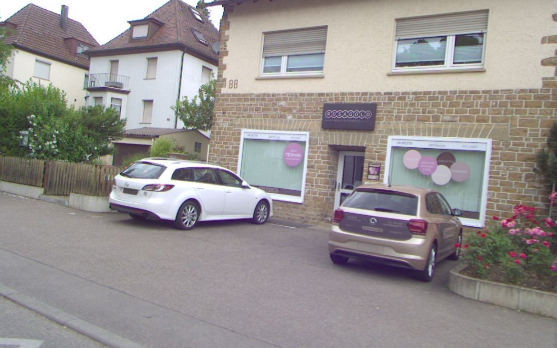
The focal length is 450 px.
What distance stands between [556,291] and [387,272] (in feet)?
8.08

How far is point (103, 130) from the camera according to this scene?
46.5 feet

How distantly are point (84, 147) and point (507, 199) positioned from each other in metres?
11.4

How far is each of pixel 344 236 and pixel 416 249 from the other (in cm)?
114

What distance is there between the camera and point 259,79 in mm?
14707

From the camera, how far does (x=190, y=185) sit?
32.7ft

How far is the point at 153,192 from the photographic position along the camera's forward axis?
9344mm

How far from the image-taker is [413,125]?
11.9m

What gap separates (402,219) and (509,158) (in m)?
5.25

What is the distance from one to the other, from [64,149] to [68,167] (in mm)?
666

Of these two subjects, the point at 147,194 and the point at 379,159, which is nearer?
the point at 147,194

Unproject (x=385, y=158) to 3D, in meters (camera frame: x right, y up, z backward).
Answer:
(2.91, 0.40, -12.29)

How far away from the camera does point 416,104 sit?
11.9m

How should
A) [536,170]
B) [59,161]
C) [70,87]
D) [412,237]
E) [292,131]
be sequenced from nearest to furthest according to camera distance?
1. [412,237]
2. [536,170]
3. [59,161]
4. [292,131]
5. [70,87]

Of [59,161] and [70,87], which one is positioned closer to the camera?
[59,161]

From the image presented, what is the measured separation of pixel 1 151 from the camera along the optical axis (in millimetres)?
13366

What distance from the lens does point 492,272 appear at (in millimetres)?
7183

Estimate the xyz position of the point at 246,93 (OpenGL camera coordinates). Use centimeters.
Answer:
(-105, 254, -1500)

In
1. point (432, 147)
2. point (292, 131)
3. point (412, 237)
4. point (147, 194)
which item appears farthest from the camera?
point (292, 131)

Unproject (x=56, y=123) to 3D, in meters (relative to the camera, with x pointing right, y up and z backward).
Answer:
(-6.21, 1.35, -12.77)

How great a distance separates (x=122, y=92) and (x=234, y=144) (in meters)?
20.0

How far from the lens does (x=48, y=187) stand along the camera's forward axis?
1207cm
